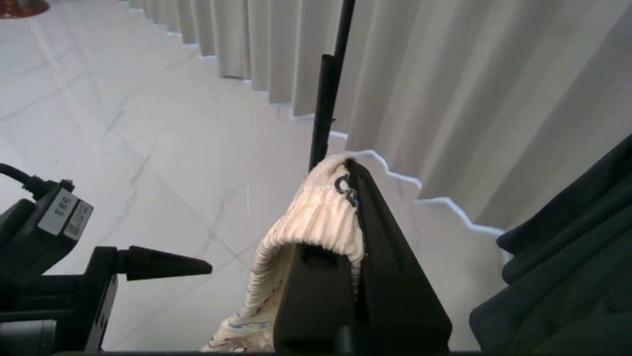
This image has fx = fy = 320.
> Is the point at column 357, row 38 less than 0.9 m away from where the picture was taken? Return a boolean.
False
> Estimate the real-world distance between the point at column 357, row 38 and the point at column 160, row 298.
Just about 1.212 m.
> what is distance between the point at column 443, row 71 and the point at column 460, row 261
Around 0.712 m.
> how far the point at column 200, row 49 from the point at column 436, row 266
Close to 1.845 m.
> Please verify whether the lens is less than 0.7 m from the point at column 443, row 71. Return a boolean.
False
> Need depth of the point at column 460, row 261 from the camera.
Around 1.214 m.
